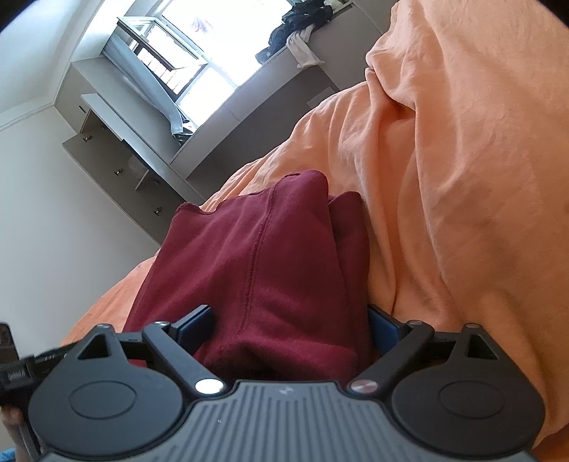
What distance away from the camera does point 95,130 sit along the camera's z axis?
77.70 inches

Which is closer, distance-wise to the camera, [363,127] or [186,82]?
[363,127]

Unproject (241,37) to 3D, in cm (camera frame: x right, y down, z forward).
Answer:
(-43.0, -195.0, 185.1)

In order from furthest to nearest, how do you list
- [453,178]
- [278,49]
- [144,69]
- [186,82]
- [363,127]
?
[186,82] → [144,69] → [278,49] → [363,127] → [453,178]

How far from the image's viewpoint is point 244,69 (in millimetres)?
2039

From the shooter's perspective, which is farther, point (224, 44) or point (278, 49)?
point (224, 44)

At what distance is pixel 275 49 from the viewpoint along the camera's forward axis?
139.5 centimetres

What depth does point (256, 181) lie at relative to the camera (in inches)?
14.62

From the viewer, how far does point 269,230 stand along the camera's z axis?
0.127 meters

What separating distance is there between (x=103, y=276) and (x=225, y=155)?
61.89 inches

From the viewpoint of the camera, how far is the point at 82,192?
5.669ft

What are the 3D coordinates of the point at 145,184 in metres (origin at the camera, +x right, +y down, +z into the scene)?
(-1.401, -0.613, 2.294)

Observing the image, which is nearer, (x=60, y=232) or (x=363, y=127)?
(x=363, y=127)

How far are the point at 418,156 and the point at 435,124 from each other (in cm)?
2.6

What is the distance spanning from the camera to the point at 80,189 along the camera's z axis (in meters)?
1.720

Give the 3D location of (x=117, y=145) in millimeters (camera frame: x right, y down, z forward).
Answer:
(-1739, -1028, 2137)

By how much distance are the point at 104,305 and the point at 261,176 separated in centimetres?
99.0

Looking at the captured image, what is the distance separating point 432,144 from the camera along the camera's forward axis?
0.417 ft

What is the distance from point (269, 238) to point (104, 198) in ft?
7.988

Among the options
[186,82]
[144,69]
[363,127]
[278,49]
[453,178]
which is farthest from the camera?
[186,82]

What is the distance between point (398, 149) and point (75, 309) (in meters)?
2.067

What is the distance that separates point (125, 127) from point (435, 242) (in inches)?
92.01

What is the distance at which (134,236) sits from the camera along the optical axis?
80.05 inches
